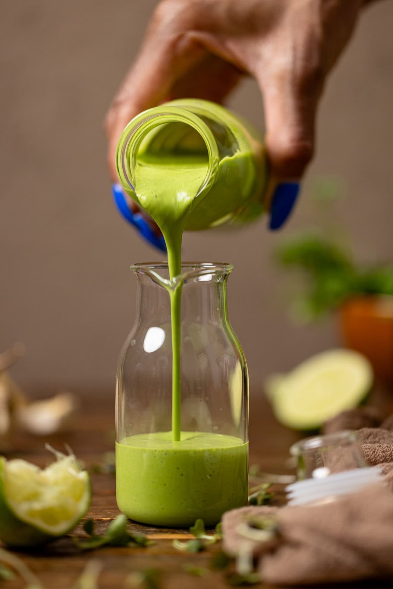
Say which is nearer to the lens: the herb sprig near x=111, y=536 or pixel x=312, y=50.
Answer: the herb sprig near x=111, y=536
Checking: how far is the glass carafe near x=203, y=403 from my camera right now?
Answer: 0.466 m
Using depth, how far is the herb sprig near x=111, y=536 from pixel x=129, y=402?
Answer: 0.067 m
Range to pixel x=129, y=402?
Answer: 0.472 m
